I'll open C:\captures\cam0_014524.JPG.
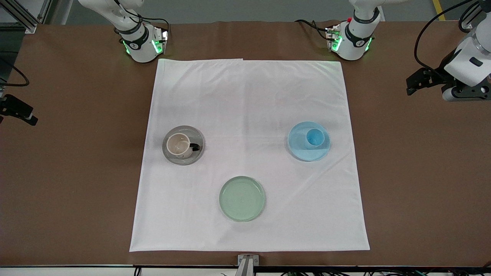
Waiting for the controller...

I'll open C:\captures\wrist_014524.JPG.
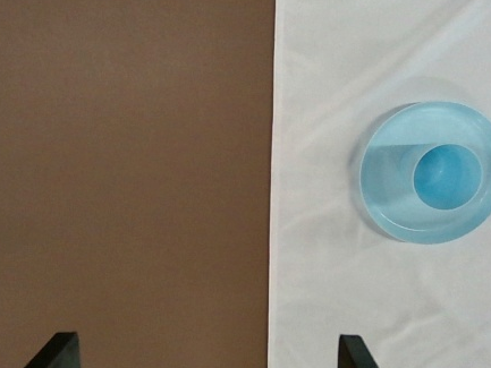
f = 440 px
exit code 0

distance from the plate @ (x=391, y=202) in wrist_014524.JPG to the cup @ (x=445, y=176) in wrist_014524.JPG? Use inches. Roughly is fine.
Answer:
3
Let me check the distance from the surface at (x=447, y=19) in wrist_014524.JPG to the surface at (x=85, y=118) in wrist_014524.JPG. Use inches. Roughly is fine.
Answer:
18
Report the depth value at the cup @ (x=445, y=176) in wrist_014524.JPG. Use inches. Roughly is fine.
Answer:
21
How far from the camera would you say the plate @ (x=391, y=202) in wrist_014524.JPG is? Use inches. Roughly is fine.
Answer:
23
